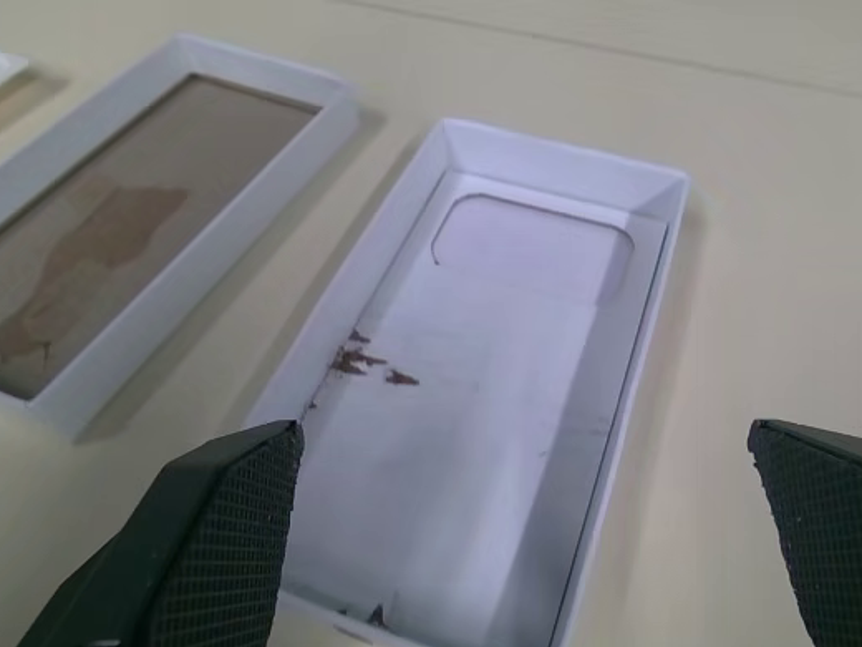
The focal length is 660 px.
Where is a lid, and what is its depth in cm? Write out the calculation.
Location: (479, 400)
Opposite edges: (289, 348), (623, 437)
Span in pixels = sqrt((623 - 289)**2 + (437 - 348)**2) = 346 px
Real span ~ 10.1 cm
Depth = focal length * real span / span in pixels = 660 * 10.1 / 346 = 19.3 cm
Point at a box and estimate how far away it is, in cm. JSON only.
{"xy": [130, 266], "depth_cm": 22.7}
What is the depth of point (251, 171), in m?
0.25
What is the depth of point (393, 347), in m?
0.21
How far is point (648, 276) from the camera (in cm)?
22.8
